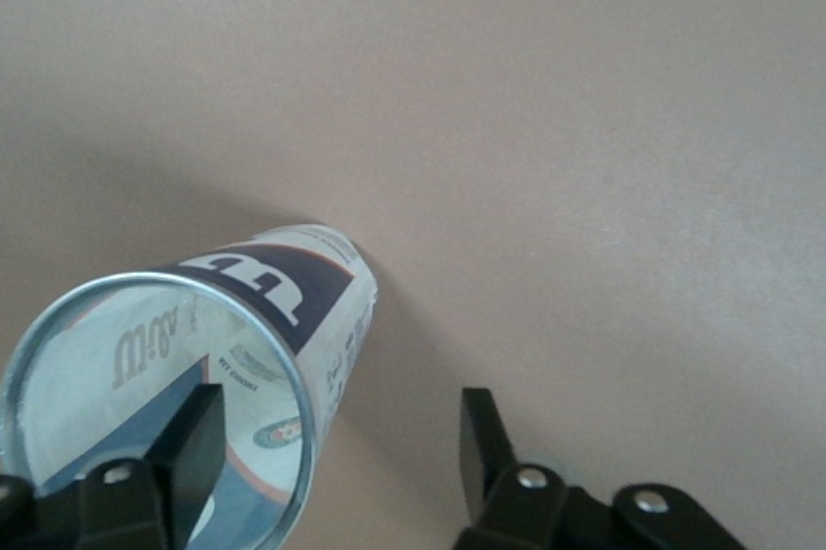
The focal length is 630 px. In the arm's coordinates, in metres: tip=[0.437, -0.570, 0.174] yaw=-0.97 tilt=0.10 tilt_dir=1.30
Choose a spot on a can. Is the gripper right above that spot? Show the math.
Can: pixel (263, 316)
Spot straight below the gripper: (385, 313)
Gap right in the picture ≈ -0.016 m
Gap up in the picture ≈ 0.035 m
Picture right, in the arm's axes = (cos(yaw), sin(yaw)) = (cos(-0.97), sin(-0.97)) = (0.565, -0.825)
Picture up, in the arm's axes = (-sin(yaw), cos(yaw)) = (0.825, 0.565)
Move = gap right × picture right + gap up × picture up = -0.016 × (0.565, -0.825) + 0.035 × (0.825, 0.565) = (0.020, 0.033) m
Target = tip + move = (0.437, -0.570) + (0.020, 0.033) = (0.457, -0.537) m
Distance to move = √(0.020² + 0.033²) = 0.039 m
Lined up (within 0.02 m)? 0.039 ≥ 0.02, so no
